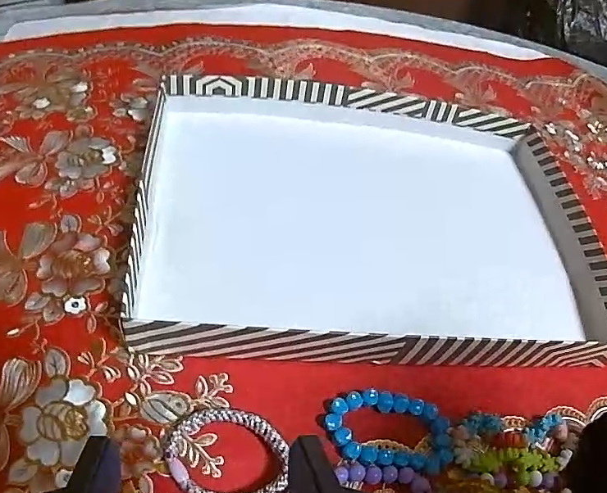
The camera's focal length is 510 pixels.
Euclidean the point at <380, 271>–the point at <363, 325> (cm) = 4
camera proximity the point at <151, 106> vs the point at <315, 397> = point at <315, 397>
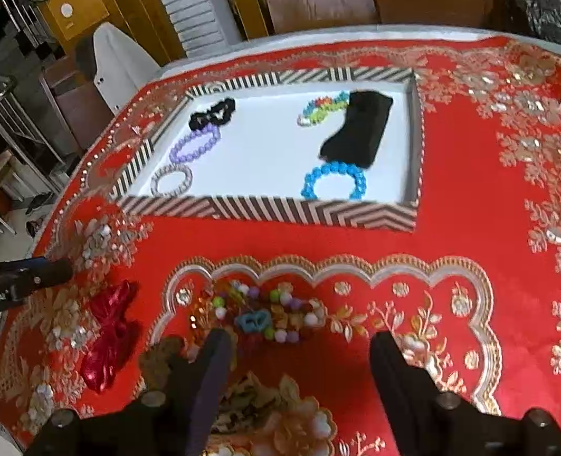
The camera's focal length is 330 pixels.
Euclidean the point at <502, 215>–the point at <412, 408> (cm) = 24
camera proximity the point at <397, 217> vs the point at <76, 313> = point at <397, 217>
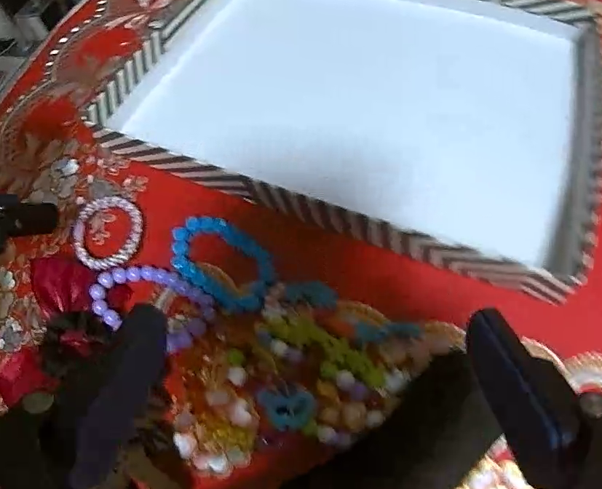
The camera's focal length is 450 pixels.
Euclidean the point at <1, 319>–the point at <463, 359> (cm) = 30
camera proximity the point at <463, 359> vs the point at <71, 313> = point at <463, 359>
